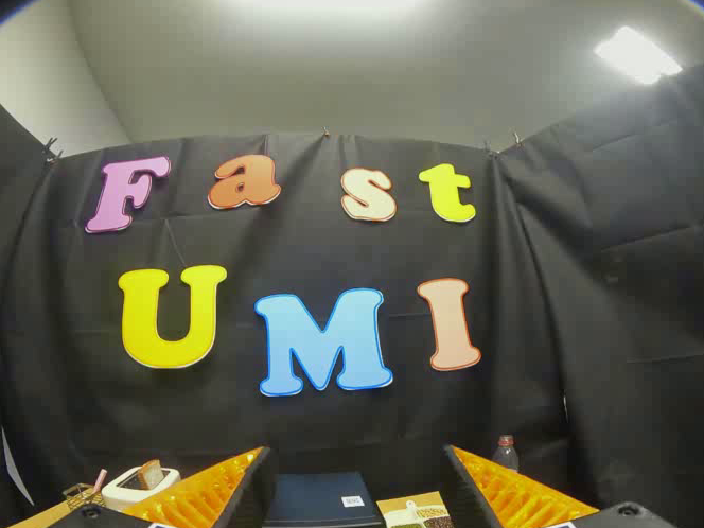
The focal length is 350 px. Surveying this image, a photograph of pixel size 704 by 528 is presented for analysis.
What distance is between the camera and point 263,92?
2477 mm

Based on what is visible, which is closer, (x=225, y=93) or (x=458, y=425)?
(x=458, y=425)

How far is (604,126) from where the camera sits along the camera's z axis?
845 millimetres

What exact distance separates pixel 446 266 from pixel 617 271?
1.709 feet

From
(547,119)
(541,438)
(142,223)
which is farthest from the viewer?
(547,119)

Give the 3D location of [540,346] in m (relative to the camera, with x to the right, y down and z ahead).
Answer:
(0.556, 0.259, 0.890)

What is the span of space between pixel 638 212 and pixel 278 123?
273.4 cm

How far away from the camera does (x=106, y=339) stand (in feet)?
2.515

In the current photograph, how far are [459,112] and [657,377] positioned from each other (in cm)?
254.0

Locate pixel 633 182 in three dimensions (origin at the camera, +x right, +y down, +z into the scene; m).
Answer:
(0.796, -0.317, 0.736)

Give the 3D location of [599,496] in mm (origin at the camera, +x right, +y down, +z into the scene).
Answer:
(635, 637, 506)

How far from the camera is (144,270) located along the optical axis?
88.5cm

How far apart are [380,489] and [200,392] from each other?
0.545 metres

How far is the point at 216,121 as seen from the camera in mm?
2731

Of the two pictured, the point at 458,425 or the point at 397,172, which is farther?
the point at 397,172

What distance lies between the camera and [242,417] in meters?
0.747

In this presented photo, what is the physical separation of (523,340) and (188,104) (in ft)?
10.584

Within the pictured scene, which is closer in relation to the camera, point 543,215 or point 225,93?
point 543,215

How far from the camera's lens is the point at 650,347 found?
0.595 m

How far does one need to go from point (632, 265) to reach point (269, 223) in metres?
1.043

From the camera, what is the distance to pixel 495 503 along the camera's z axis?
7.7cm

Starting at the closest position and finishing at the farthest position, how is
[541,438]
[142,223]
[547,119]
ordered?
[541,438], [142,223], [547,119]

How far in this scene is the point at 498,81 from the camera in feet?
6.974
